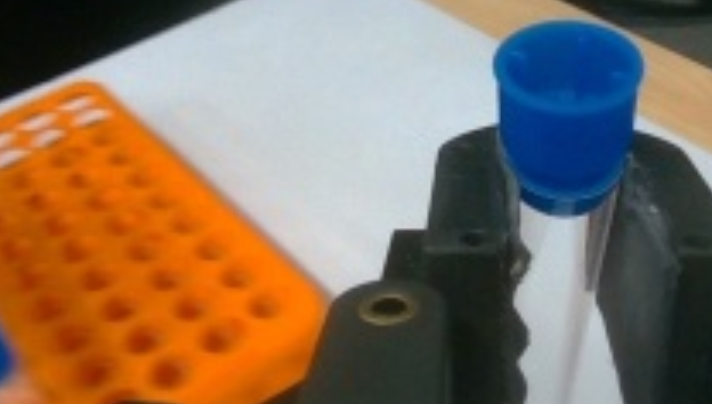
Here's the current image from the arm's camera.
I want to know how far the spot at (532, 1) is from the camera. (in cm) 58.9 centimeters
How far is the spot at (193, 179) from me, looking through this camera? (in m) 0.383 meters
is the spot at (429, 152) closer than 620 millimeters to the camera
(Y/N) Y
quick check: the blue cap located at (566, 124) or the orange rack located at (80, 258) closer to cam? the blue cap
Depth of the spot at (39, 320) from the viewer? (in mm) 344 millimeters
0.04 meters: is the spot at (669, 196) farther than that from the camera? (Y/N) Y
